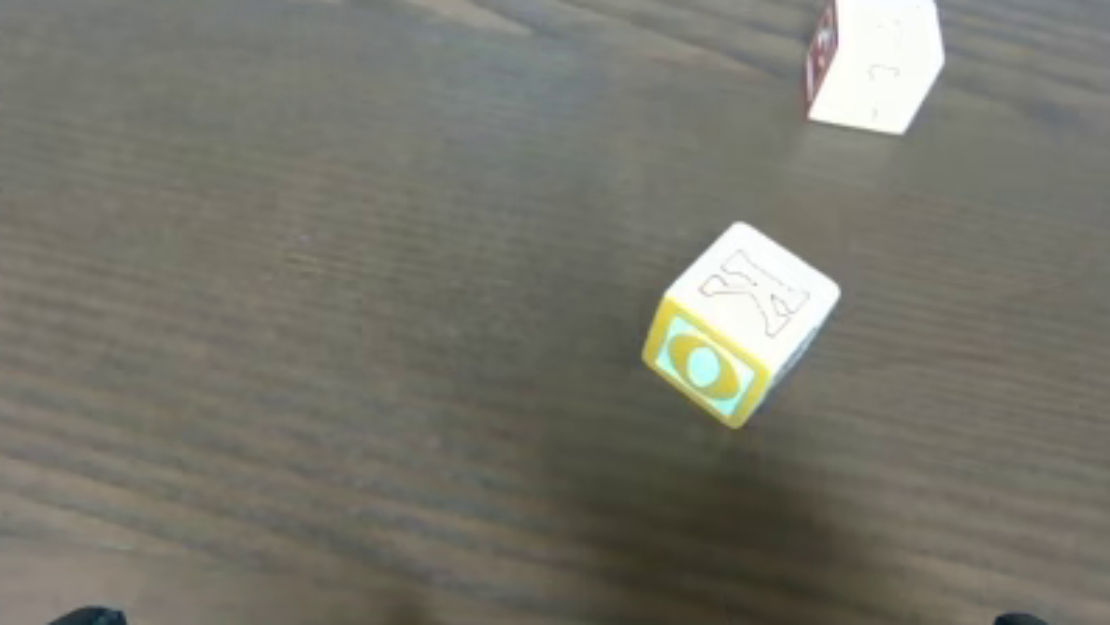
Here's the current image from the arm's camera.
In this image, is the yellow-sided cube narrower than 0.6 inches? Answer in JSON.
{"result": false}
